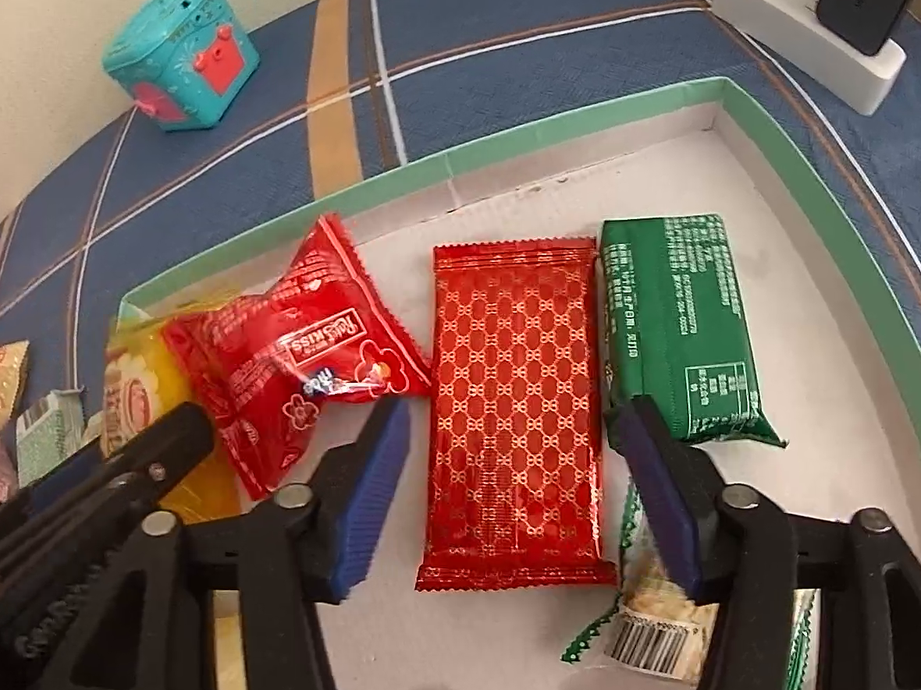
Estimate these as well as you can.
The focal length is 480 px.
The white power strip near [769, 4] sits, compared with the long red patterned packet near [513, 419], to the right in the photo.
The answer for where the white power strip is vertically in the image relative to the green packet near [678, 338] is up.
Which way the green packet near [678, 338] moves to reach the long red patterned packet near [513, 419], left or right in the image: left.
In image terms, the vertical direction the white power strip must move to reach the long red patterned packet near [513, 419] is down.
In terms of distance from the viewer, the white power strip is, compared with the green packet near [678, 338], farther.
